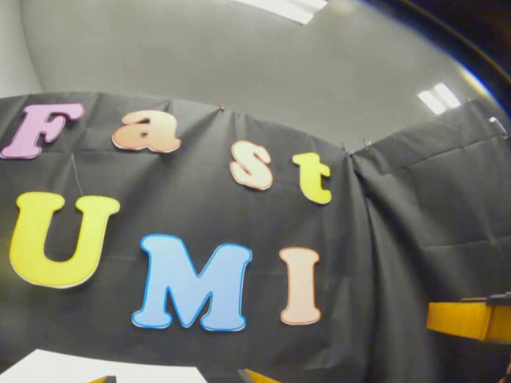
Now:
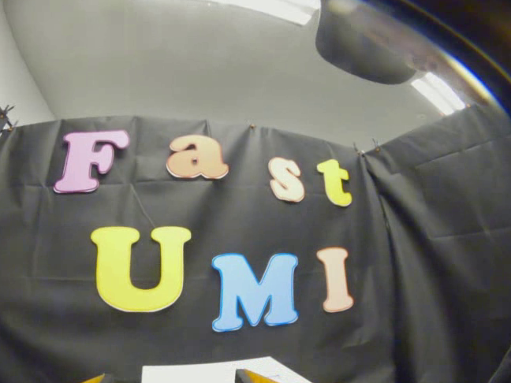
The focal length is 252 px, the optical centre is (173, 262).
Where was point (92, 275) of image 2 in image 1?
[8, 240]
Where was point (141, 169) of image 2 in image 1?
[87, 139]
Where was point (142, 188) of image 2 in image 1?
[82, 157]
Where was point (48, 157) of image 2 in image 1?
[5, 126]
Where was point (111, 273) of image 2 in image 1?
[27, 239]
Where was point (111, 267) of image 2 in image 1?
[28, 233]
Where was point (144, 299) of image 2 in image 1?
[54, 272]
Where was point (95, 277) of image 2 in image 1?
[10, 243]
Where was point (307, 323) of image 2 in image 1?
[257, 334]
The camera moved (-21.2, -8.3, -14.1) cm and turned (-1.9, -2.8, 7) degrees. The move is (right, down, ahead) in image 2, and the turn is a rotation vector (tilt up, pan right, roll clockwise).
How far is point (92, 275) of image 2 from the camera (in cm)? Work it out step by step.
In image 1: (8, 240)
Lens distortion: too large to triangulate
Depth ~ 82.2 cm
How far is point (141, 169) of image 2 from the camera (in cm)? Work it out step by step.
In image 1: (87, 139)
Lens distortion: too large to triangulate
Depth ~ 94.4 cm
